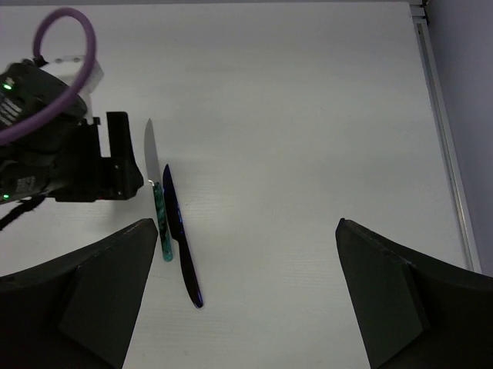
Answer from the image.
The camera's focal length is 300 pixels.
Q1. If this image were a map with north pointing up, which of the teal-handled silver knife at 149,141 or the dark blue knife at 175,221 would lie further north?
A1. The teal-handled silver knife

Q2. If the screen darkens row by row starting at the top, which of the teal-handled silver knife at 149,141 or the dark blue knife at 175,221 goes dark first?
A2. The teal-handled silver knife

